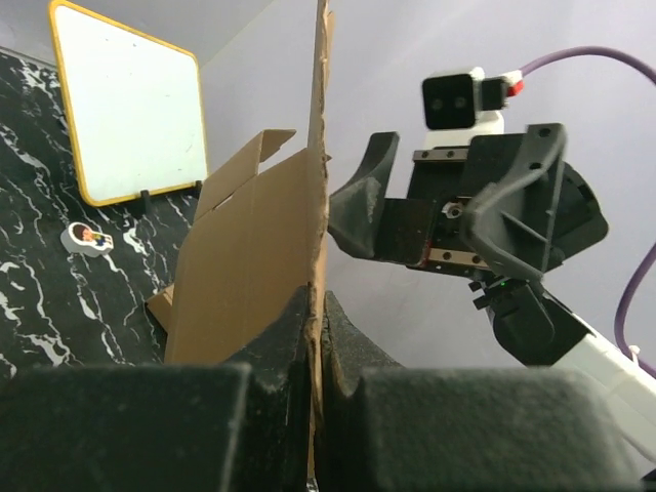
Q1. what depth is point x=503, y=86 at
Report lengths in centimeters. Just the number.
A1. 29.2

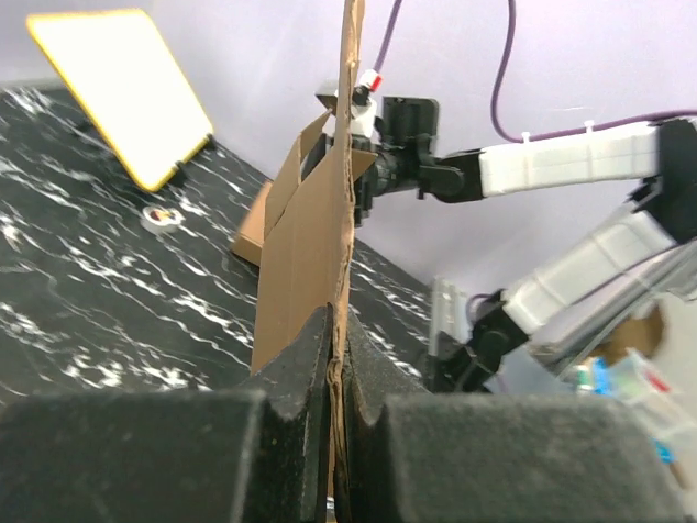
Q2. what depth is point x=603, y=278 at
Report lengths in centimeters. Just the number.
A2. 51.3

